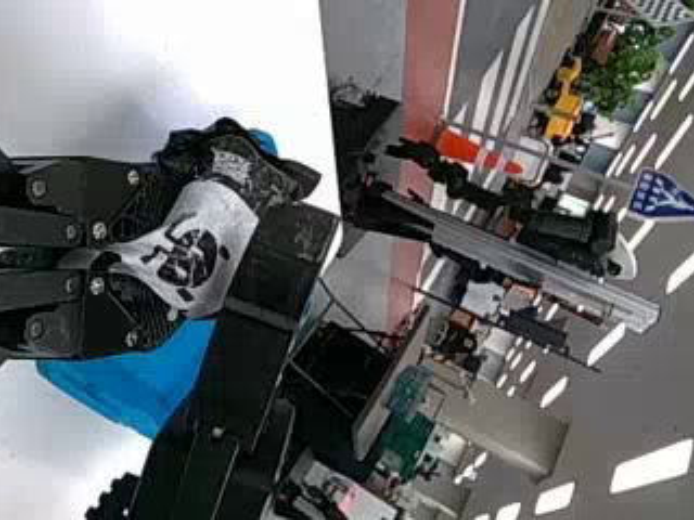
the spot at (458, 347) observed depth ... 28.4 ft.
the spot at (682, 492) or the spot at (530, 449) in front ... The spot at (682, 492).
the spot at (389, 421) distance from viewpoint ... 10.1 ft.
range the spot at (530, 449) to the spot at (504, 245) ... 16.7 ft.
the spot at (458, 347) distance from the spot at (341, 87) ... 24.0 ft.
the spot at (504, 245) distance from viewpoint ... 6.1 ft.
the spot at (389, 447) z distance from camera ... 10.3 ft.
